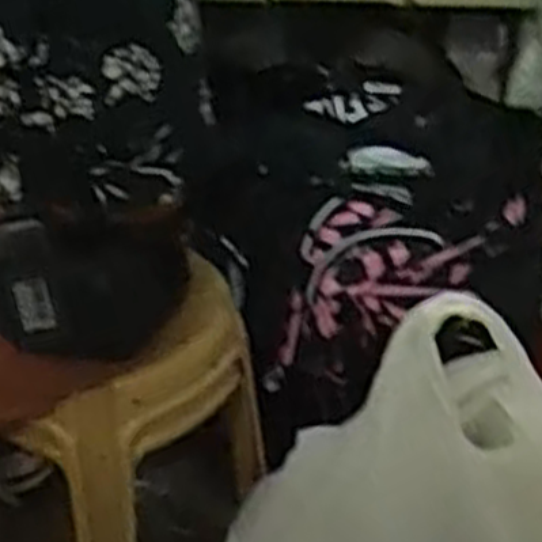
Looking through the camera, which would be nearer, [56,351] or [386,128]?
[56,351]

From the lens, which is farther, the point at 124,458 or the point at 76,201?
the point at 124,458

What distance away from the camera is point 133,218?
1074 mm

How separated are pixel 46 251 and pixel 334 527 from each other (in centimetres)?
45.2

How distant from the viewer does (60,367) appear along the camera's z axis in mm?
1123

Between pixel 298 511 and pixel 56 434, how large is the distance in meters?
0.28

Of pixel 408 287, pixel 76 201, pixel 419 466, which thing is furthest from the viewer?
pixel 408 287

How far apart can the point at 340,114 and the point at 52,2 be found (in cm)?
64.4

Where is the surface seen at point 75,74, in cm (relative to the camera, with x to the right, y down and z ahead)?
(-18.2, -18.4, 103.6)

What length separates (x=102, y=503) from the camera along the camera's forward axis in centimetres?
124.2

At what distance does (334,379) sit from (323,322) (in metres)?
0.12

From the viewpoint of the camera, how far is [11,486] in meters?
1.61

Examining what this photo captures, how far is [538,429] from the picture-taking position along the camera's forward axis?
1108 millimetres

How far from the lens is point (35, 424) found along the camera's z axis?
3.940 ft

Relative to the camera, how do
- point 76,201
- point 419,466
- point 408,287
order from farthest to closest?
point 408,287 > point 419,466 > point 76,201

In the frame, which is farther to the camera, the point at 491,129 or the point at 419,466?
the point at 491,129

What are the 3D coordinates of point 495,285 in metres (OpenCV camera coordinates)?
(0.305, 0.020, 1.444)

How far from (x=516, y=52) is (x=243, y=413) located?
2.230 ft

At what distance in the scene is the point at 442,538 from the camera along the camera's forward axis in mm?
1183

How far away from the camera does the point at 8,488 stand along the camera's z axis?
5.292 ft

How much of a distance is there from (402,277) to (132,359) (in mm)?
420

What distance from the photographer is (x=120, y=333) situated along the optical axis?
1099 millimetres

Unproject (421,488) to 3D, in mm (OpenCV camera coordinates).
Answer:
(166, 239, 1164)
